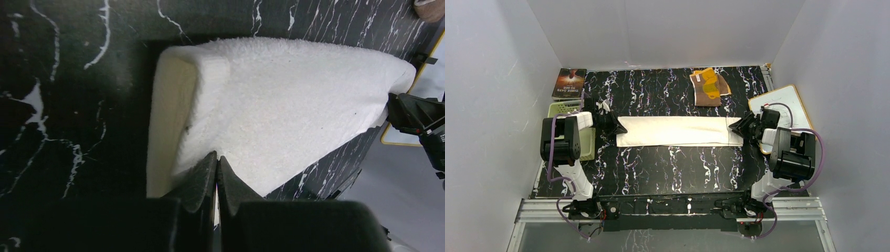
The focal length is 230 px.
Euclidean the point at (119,190)–the towel near (283,105)	12.6 centimeters
the towel near (283,105) z-depth	17.3 centimeters
farther from viewpoint the point at (221,73) vs the point at (340,17)	the point at (340,17)
distance from camera to the point at (244,199)	7.8 centimeters
